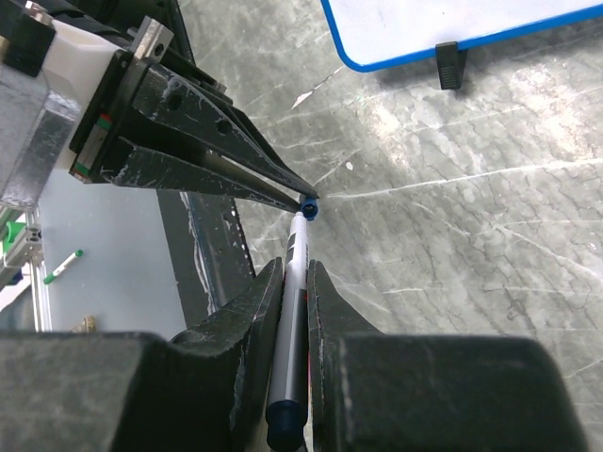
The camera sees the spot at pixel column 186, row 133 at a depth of 17.7 cm.
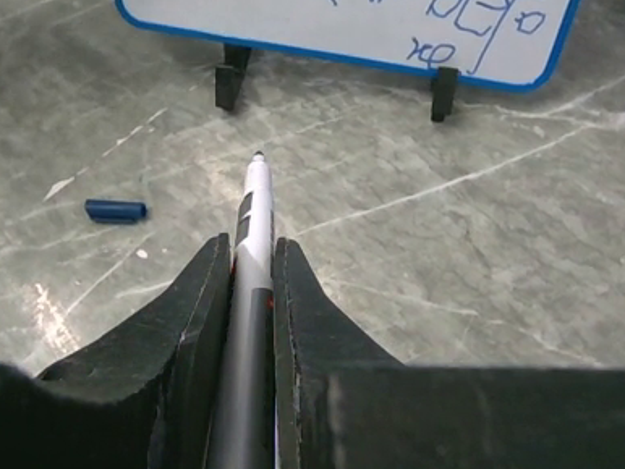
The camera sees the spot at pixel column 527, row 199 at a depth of 41.2 cm.
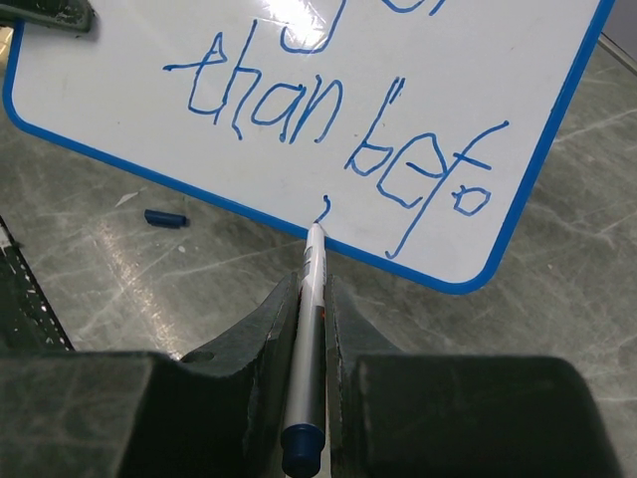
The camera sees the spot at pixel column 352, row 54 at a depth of 19.5 cm.
